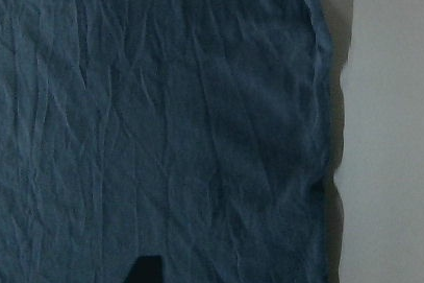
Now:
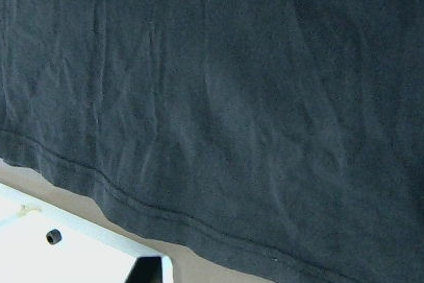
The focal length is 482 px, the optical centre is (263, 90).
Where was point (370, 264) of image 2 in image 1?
out of view
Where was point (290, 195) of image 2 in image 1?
out of view
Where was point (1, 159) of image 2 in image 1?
out of view
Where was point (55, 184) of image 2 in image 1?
out of view
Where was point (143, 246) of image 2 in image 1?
out of view
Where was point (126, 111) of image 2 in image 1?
out of view
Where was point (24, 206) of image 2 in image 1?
out of view
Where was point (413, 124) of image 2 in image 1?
out of view
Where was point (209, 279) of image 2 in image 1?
out of view
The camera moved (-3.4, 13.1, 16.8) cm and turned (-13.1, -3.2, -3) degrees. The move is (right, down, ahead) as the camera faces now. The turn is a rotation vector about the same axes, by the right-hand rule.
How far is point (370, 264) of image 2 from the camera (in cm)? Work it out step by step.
In image 1: out of view, so can't triangulate
Estimated depth ≈ 21.4 cm
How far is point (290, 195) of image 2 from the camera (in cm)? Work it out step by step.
In image 1: out of view, so can't triangulate
Estimated depth ≈ 22.5 cm
